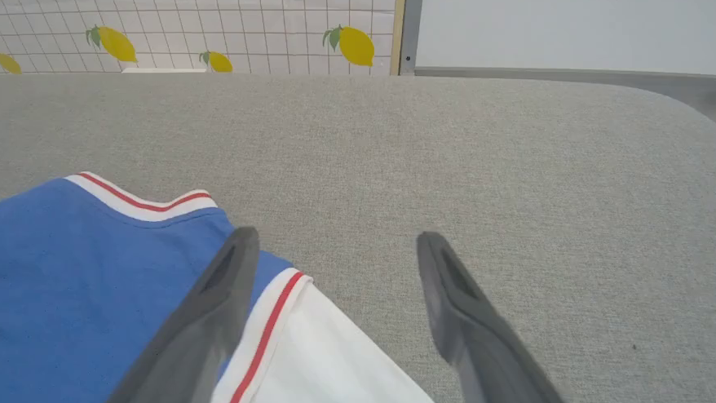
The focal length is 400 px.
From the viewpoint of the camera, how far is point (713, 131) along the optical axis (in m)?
0.39

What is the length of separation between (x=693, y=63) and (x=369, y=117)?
1.09 metres

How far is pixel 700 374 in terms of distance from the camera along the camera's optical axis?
0.22 m

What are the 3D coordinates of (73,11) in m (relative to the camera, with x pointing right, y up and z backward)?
(-0.626, 0.422, -0.820)

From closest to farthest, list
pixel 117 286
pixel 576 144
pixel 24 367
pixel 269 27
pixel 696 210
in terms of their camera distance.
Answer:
pixel 24 367
pixel 117 286
pixel 696 210
pixel 576 144
pixel 269 27

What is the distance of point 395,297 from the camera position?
0.23 meters

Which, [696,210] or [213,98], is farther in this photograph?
[213,98]

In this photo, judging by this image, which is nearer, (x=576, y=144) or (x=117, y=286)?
(x=117, y=286)

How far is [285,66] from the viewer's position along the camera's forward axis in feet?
2.93

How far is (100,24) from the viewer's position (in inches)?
33.10

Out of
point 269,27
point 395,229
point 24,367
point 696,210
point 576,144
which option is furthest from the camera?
point 269,27

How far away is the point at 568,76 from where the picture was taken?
1.07 meters

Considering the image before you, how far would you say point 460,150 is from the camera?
33.7 cm

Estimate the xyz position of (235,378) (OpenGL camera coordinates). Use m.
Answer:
(-0.060, -0.087, -0.191)

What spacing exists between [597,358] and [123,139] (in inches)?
14.46

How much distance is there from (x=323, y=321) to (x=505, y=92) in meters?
0.32

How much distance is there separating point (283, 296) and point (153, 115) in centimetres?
24.3

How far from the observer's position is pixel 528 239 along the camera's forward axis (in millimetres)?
271

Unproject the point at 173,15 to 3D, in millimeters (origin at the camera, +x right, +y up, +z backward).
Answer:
(-396, 401, -825)

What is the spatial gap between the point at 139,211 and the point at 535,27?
40.44 inches

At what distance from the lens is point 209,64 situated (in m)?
0.90

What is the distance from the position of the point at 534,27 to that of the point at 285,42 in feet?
1.96

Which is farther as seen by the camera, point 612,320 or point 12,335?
point 612,320
